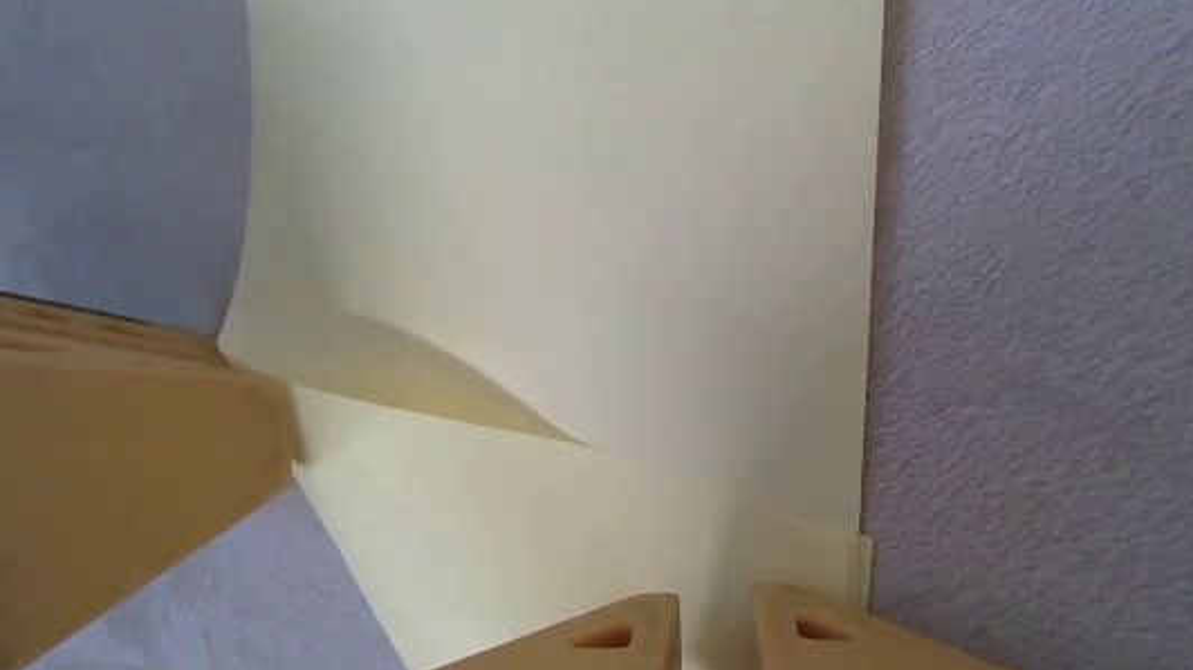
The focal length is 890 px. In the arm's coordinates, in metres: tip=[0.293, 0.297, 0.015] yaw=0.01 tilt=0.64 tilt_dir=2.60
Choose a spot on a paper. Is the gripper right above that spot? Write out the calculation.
Paper: at (566, 19)
Where the gripper would land: (730, 619)
Gap right in the image ≈ -0.020 m
Gap up in the image ≈ 0.065 m
Image right, in the arm's axes = (cos(yaw), sin(yaw)) = (cos(0.01), sin(0.01)) = (1.000, 0.010)
Image up, in the arm's axes = (-sin(yaw), cos(yaw)) = (-0.010, 1.000)
Move = gap right × image right + gap up × image up = -0.020 × (1.000, 0.010) + 0.065 × (-0.010, 1.000) = (-0.021, 0.065) m
Target = tip + move = (0.293, 0.297) + (-0.021, 0.065) = (0.272, 0.362) m
Length of the move = √((-0.021)² + 0.065²) = 0.068 m
Lined up (within 0.02 m)? 0.068 ≥ 0.02, so no
